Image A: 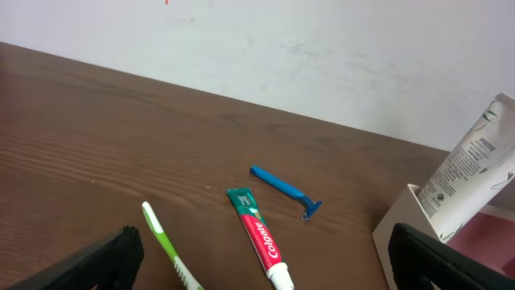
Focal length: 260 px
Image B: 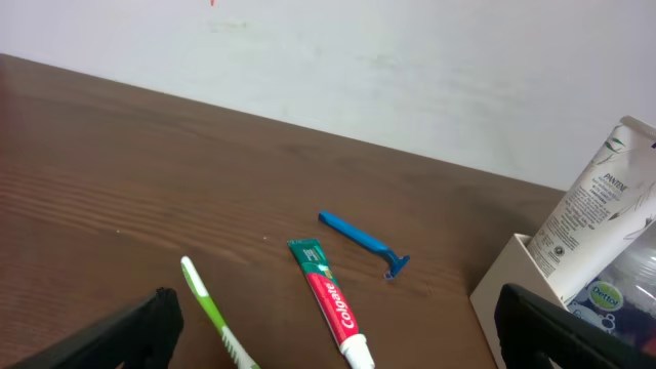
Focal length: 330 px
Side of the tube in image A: right.
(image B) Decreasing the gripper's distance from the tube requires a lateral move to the right.
